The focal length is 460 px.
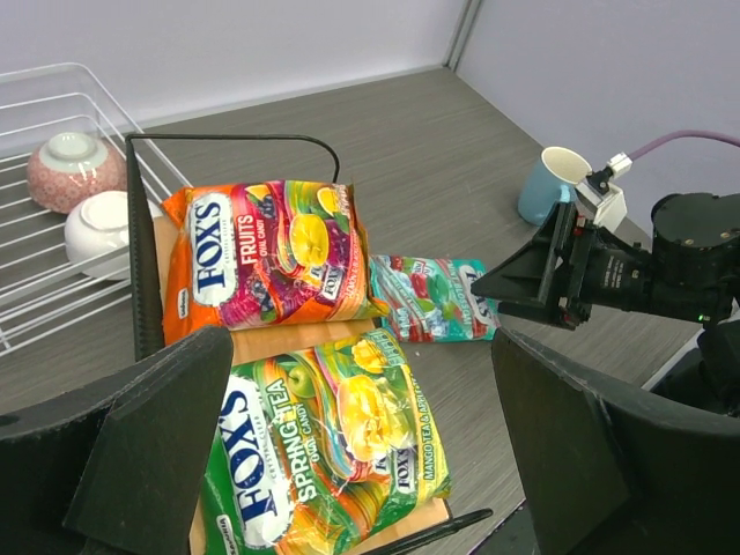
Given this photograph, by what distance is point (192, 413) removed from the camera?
0.116 m

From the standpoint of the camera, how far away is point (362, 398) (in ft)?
0.930

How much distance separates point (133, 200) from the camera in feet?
0.949

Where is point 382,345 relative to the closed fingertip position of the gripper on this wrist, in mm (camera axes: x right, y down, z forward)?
(11, 27, 168)

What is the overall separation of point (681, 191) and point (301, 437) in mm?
763

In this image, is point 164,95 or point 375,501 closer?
point 375,501

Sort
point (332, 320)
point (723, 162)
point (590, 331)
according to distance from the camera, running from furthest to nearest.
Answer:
point (723, 162) > point (590, 331) > point (332, 320)

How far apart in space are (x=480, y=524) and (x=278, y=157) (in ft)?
1.817

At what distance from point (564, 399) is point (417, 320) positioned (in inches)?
17.17

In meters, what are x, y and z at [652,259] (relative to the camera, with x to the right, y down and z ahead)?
(0.239, -0.017, 0.381)

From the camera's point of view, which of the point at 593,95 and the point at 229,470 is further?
the point at 593,95

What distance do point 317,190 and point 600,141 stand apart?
2.184 feet

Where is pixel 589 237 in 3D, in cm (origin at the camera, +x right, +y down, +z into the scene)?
(20.4, -4.0, 42.2)

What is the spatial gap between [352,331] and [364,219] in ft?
1.092

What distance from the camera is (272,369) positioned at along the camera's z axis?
0.287 m

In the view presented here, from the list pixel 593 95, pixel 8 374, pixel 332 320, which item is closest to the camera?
pixel 332 320

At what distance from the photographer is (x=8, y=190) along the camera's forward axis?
54.3 centimetres

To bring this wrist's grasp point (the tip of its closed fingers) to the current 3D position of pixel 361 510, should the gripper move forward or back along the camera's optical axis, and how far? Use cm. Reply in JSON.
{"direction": "forward", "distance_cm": 10.1}

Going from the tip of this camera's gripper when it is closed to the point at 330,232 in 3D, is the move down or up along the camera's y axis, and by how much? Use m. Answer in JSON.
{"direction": "up", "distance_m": 0.055}

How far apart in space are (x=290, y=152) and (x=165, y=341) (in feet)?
1.514

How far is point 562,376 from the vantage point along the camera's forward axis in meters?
0.098

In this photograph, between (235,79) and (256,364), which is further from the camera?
(235,79)

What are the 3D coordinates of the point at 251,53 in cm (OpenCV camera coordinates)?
(-19.2, -36.2, 72.2)

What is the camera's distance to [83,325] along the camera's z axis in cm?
46.9

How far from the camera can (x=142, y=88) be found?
659mm

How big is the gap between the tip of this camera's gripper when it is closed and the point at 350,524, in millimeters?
151

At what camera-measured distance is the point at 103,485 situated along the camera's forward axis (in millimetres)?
77
